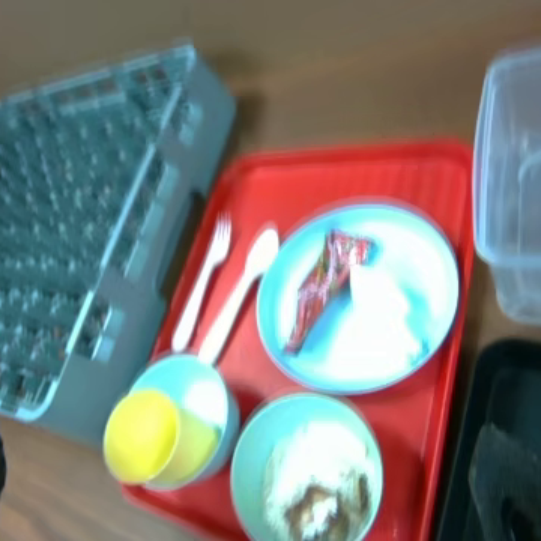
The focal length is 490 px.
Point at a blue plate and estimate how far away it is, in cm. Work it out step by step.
Position in the image: (380, 329)
Endpoints: (257, 299), (457, 299)
Apparent size = 457 − 257 = 200 px
True size ≈ 18.3 cm
Depth = focal length × true size / apparent size = 490 × 18.3 / 200 = 44.8 cm
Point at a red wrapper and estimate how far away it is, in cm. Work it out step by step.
Position in the image: (347, 248)
Endpoints: (291, 353), (353, 236)
Apparent size = √((353 − 291)² + (353 − 236)²) = 132 px
True size ≈ 12.9 cm
Depth = focal length × true size / apparent size = 490 × 12.9 / 132 = 47.9 cm
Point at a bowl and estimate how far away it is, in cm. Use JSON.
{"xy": [293, 411], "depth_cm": 40.5}
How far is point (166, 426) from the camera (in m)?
0.407
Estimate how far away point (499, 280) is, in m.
0.363
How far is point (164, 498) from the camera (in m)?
0.455
